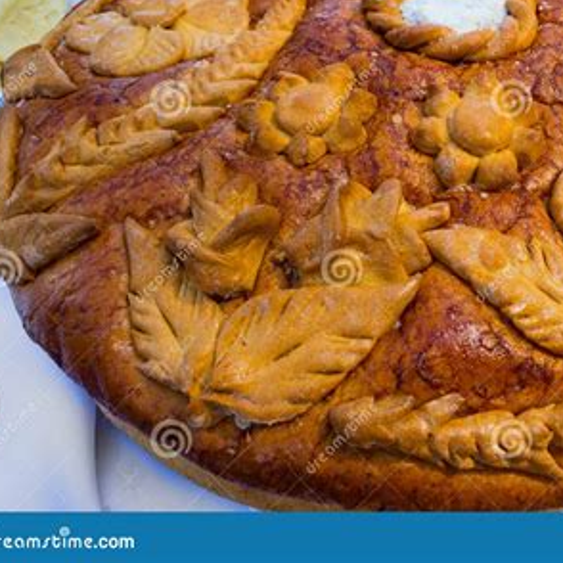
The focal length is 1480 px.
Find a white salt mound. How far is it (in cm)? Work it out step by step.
Location: (458, 6)
Edge pixels: (403, 10), (504, 4)
Size in pixels = √((504 - 403)² + (10 - 4)²) = 101 px
True size ≈ 3.7 cm
Depth = focal length · true size / size in pixels = 1480 · 3.7 / 101 = 54.2 cm
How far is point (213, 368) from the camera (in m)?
0.46
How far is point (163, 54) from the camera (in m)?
0.54
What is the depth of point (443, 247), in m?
0.48
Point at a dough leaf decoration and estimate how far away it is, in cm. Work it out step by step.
Location: (161, 112)
Edge pixels: (8, 211), (303, 12)
Size in pixels = √((303 - 8)² + (211 - 12)²) = 356 px
True size ≈ 12.4 cm
Depth = focal length · true size / size in pixels = 1480 · 12.4 / 356 = 51.6 cm
